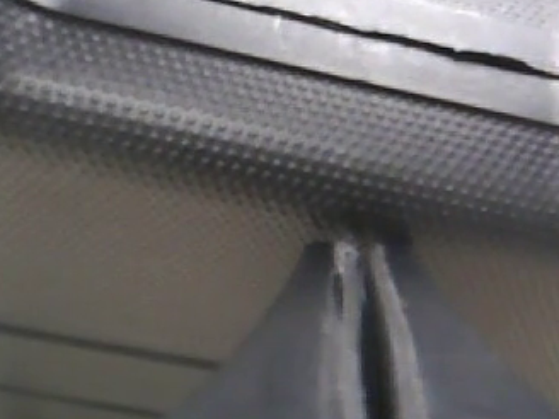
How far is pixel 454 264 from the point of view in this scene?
4.85 inches

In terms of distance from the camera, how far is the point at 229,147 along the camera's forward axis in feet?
0.366

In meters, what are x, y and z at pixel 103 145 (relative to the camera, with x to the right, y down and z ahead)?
(-0.023, -0.009, 0.114)

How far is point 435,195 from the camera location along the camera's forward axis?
0.112 meters

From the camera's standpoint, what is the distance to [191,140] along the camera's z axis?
0.366 feet

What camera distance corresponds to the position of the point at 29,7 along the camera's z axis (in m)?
0.113

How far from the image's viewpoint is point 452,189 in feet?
0.365

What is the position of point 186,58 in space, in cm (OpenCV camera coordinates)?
(-1.2, -2.0, 11.3)

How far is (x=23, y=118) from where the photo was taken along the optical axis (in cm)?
11.3

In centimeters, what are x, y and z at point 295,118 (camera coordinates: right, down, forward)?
(0.2, -1.2, 11.1)

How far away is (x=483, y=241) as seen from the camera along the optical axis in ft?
0.384

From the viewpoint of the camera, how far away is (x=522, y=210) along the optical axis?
11.2 cm
